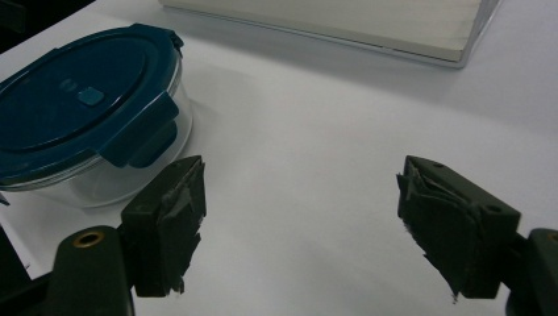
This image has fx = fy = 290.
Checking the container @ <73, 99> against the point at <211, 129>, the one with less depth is the container @ <73, 99>.
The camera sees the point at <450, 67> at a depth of 224 millimetres.
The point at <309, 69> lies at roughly 260 millimetres from the camera.
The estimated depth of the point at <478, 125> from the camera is 190 millimetres.
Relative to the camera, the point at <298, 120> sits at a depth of 226 millimetres.
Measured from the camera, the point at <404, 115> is 207 millimetres away.
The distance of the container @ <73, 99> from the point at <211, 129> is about 96 millimetres.
